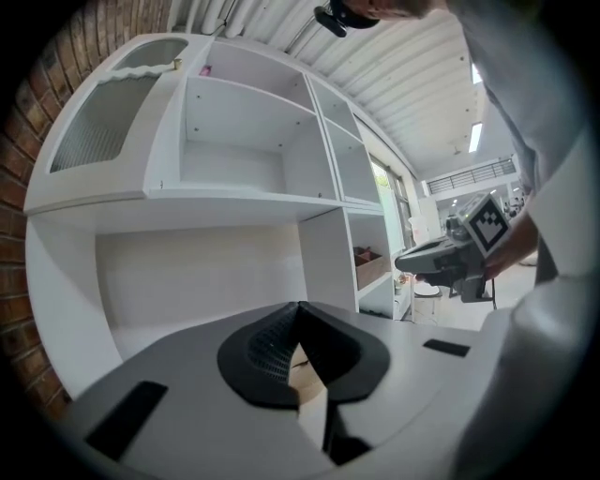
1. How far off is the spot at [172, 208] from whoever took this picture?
0.201 meters.
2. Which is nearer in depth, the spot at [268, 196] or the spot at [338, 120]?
The spot at [268, 196].
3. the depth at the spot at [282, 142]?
0.499 meters.
